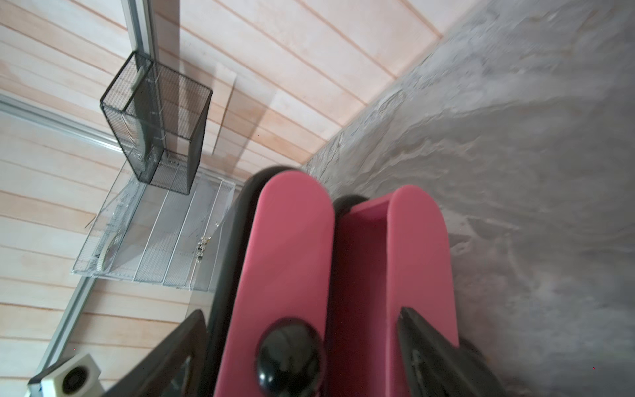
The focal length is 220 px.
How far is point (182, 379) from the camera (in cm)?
8.1
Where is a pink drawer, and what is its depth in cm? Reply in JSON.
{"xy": [285, 258], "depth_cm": 12.0}
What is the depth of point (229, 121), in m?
0.57
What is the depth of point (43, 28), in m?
0.43
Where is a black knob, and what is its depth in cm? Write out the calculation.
Location: (290, 350)
Edges: (256, 357), (322, 357)
Apparent size = 322 - 256 = 66 px
Physical size ≈ 2.8 cm
Depth = focal length × physical size / apparent size = 220 × 2.8 / 66 = 9.3 cm
